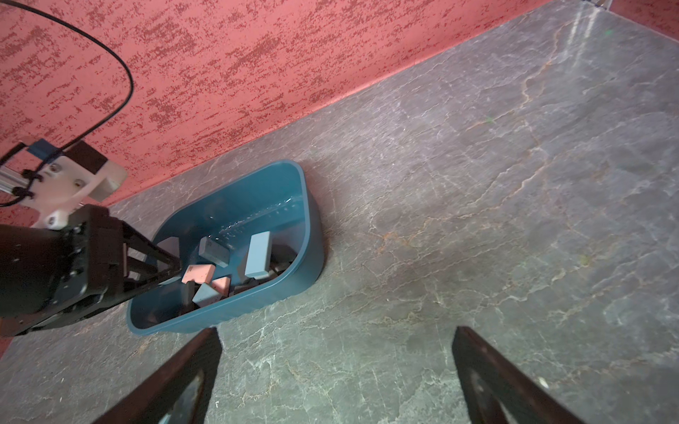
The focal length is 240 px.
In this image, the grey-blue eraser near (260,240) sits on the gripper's left.
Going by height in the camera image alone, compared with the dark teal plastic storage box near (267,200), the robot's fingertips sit lower.
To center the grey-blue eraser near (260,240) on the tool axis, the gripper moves 9 centimeters to the left and 6 centimeters down.
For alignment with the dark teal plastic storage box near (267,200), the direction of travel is left.
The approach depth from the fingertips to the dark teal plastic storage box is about 26 centimeters.
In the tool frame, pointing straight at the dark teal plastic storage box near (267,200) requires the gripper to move down.
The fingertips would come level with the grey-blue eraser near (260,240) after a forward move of 16 centimeters.
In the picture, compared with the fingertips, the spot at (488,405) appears lower.
